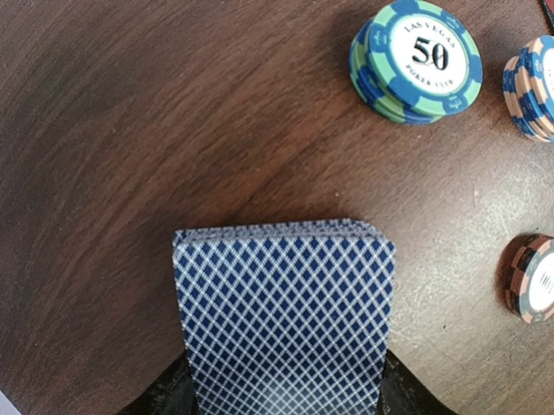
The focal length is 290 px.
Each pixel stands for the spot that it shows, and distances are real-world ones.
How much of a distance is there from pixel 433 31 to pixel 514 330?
13.3cm

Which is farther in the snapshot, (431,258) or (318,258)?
(431,258)

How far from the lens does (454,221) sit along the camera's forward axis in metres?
0.095

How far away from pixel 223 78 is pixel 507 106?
112 mm

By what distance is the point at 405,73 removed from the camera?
7.2cm

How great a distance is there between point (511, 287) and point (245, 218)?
0.369 feet

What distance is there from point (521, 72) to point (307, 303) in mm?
111

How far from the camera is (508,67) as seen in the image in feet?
0.277

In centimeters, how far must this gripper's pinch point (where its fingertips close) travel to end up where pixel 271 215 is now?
5.3

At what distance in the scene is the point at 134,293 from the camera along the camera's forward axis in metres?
0.095

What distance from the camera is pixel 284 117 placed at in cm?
9.0

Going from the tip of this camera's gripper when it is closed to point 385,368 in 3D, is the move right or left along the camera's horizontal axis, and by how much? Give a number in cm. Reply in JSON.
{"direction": "right", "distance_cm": 3.0}

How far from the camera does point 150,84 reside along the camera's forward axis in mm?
87

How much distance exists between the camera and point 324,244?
7.4 cm

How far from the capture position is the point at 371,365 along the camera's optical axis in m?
0.079

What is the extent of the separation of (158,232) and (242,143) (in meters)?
0.041

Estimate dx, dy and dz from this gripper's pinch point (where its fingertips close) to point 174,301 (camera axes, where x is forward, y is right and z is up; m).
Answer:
(0.003, -0.041, 0.023)

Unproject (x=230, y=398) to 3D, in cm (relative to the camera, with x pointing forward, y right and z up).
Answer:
(7.7, -1.7, -5.6)

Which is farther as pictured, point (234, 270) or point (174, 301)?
point (174, 301)

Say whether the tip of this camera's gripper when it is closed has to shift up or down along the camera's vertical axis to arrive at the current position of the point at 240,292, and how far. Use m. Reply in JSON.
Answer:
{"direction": "up", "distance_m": 0.033}

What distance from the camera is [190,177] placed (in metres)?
0.091

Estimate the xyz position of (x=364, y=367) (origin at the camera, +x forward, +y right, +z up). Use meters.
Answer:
(0.077, 0.024, -0.046)

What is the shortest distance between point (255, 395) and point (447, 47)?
4.86 inches

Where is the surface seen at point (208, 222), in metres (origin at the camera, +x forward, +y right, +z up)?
(0.093, -0.025, -0.002)

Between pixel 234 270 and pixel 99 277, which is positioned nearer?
pixel 234 270
